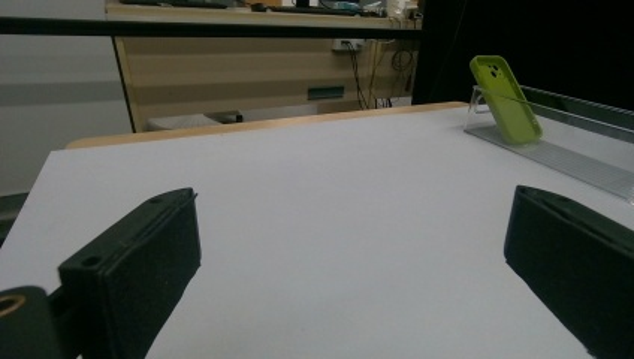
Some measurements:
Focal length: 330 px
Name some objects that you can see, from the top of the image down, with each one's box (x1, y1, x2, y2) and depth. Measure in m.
- white wall power outlet: [332, 39, 366, 51], 1.570 m
- green smartphone case: [470, 55, 541, 145], 0.446 m
- clear acrylic tray: [464, 87, 634, 205], 0.375 m

